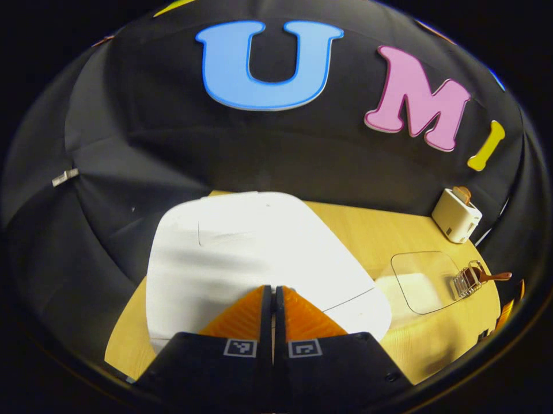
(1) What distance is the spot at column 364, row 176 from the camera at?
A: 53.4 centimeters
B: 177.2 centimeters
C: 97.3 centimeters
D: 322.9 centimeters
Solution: A: 53.4 centimeters
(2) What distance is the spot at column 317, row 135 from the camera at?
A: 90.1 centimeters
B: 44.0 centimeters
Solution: B: 44.0 centimeters
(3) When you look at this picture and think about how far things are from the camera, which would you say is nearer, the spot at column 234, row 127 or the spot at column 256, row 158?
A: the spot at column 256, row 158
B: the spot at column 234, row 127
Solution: B: the spot at column 234, row 127
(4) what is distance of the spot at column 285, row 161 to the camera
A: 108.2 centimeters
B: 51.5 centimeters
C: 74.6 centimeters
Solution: B: 51.5 centimeters
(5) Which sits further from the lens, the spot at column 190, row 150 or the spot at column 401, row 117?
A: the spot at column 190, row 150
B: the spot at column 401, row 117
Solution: A: the spot at column 190, row 150
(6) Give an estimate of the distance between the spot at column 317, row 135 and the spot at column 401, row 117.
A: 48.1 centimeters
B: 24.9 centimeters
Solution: B: 24.9 centimeters
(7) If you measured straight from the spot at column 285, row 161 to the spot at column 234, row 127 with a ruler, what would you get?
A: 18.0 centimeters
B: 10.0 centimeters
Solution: A: 18.0 centimeters
